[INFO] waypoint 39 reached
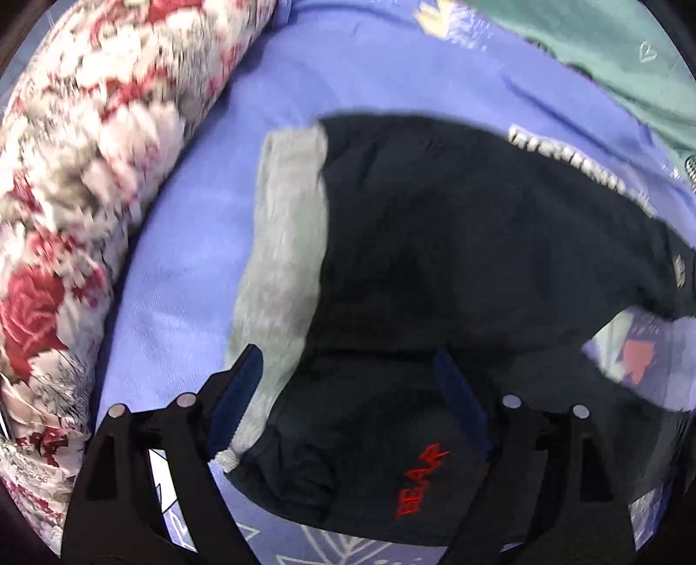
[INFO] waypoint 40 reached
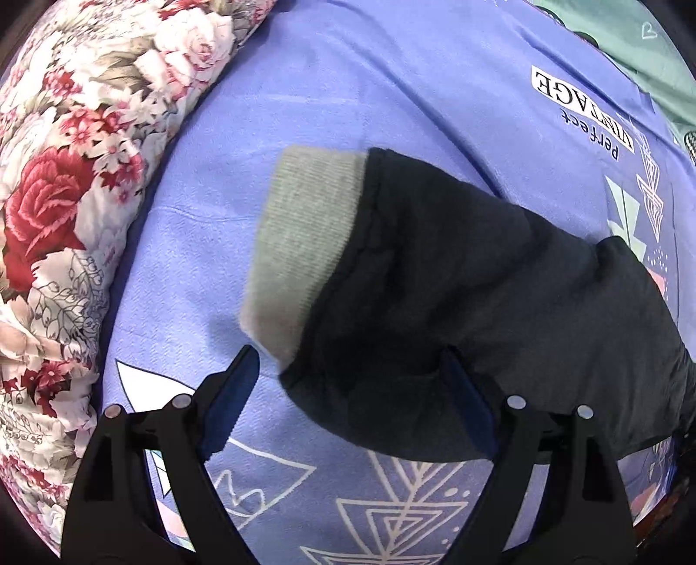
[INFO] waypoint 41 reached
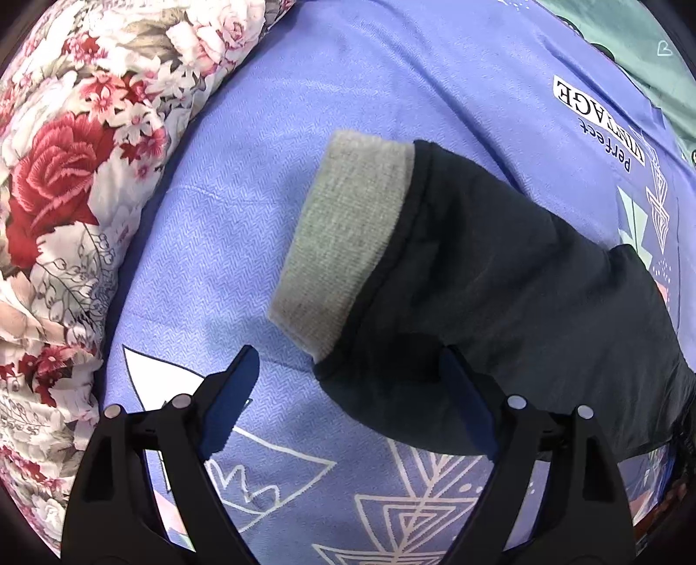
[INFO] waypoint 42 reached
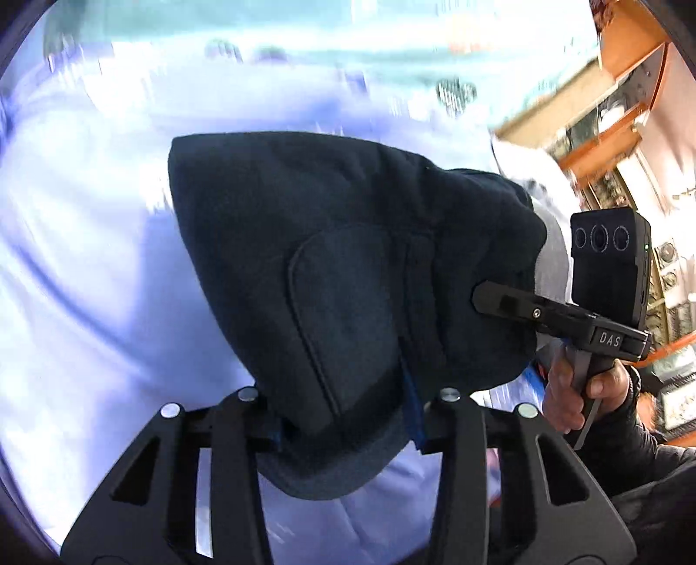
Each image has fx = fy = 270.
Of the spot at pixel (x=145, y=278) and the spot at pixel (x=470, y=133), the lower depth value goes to the spot at pixel (x=145, y=278).
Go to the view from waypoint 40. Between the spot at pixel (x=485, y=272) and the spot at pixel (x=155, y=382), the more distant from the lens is the spot at pixel (x=155, y=382).
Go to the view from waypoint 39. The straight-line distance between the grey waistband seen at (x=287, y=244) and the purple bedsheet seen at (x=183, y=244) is nine centimetres.
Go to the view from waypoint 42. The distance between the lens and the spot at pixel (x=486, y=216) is thirteen centimetres.
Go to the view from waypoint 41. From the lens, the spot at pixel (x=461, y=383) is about nine centimetres away.
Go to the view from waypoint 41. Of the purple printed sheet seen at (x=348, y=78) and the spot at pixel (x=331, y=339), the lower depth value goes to the spot at pixel (x=331, y=339).
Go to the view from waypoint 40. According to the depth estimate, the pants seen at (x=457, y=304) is eleven centimetres from the camera.
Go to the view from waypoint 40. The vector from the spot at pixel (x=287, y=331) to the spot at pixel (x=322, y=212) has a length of five centimetres.
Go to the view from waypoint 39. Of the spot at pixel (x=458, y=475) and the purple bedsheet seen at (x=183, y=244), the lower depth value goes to the spot at pixel (x=458, y=475).
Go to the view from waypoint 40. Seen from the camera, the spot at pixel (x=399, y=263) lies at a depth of eleven centimetres.
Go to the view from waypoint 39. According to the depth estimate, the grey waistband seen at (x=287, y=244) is sixteen centimetres from the camera.
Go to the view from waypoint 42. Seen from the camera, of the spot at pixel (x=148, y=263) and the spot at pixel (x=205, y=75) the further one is the spot at pixel (x=205, y=75).
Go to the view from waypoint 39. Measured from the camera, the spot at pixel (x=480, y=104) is nineteen centimetres away.
